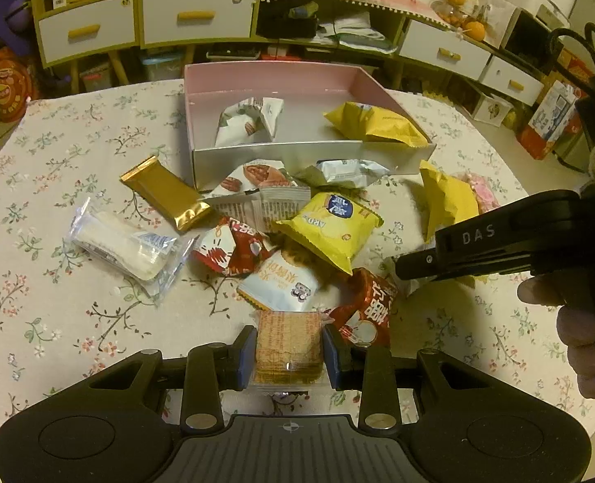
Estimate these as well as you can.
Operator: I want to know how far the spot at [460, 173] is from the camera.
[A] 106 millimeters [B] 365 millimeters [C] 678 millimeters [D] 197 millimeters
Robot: B
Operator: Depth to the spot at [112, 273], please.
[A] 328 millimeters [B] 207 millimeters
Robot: B
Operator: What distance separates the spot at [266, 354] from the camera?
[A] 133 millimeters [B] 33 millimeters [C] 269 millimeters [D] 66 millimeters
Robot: A
